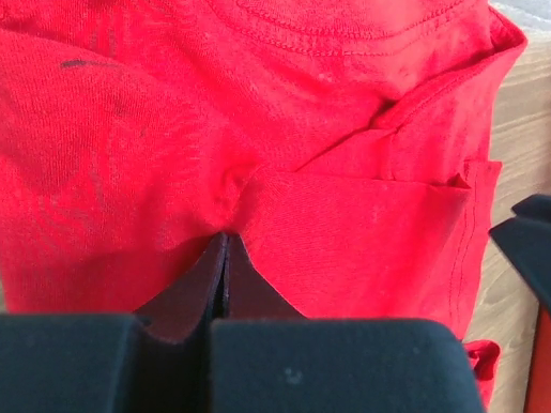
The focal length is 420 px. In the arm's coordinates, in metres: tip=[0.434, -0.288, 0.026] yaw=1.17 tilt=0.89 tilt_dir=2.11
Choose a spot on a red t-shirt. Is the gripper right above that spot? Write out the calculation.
Red t-shirt: pixel (167, 110)
Where the gripper would land: (224, 241)
Gap right in the image ≈ -0.022 m
Gap up in the image ≈ 0.047 m
Image right, in the arm's axes = (cos(yaw), sin(yaw)) = (cos(1.17), sin(1.17)) = (0.390, 0.921)
Image up, in the arm's axes = (-sin(yaw), cos(yaw)) = (-0.921, 0.390)
Move = gap right · image right + gap up · image up = -0.022 · (0.390, 0.921) + 0.047 · (-0.921, 0.390) = (-0.052, -0.002) m
New position = tip + move = (0.434, -0.288) + (-0.052, -0.002) = (0.382, -0.290) m
Length of the move = √((-0.052)² + (-0.002)²) = 0.052 m
Lined up (within 0.02 m)? 0.052 ≥ 0.02, so no
